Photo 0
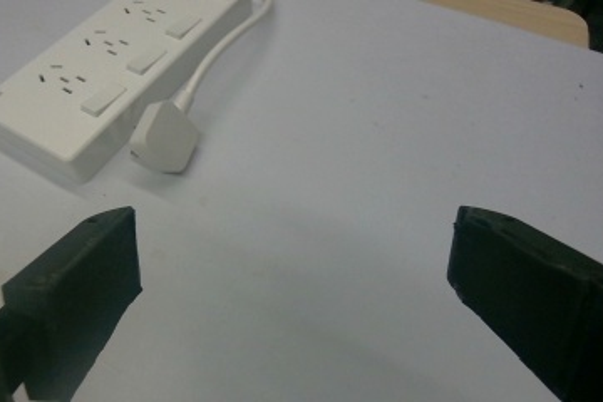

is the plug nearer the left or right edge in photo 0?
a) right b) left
b
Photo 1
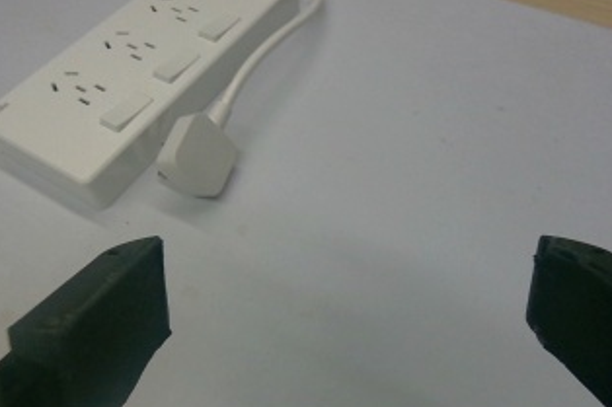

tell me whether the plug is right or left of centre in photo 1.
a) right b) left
b
